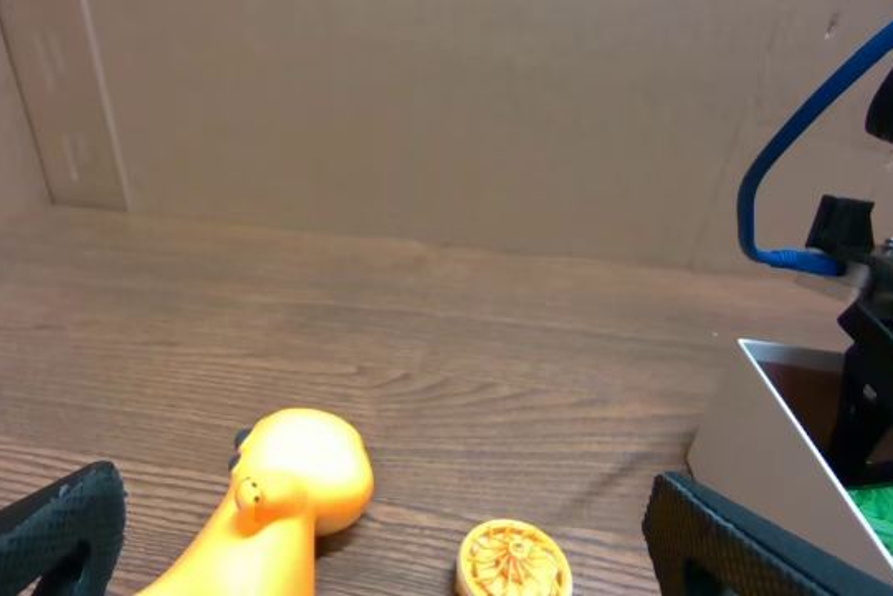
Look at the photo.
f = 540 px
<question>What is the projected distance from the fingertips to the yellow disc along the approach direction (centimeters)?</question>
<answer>10.1 cm</answer>
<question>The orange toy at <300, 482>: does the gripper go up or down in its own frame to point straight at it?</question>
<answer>down</answer>
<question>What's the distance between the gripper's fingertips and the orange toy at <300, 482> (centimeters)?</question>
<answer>15.1 cm</answer>
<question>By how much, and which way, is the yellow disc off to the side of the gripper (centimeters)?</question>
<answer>5.7 cm right</answer>
